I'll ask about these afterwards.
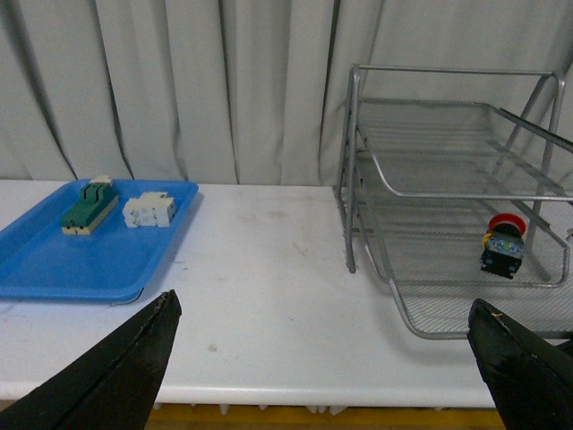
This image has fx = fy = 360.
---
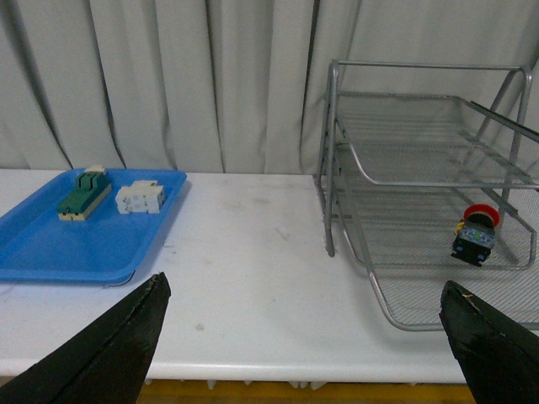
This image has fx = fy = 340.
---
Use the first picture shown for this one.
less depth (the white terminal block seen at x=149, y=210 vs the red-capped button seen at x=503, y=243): the red-capped button
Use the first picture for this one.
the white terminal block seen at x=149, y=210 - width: 8.8 cm
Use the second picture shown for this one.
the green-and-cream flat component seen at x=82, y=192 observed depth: 64.0 cm
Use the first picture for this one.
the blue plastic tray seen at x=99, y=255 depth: 54.3 cm
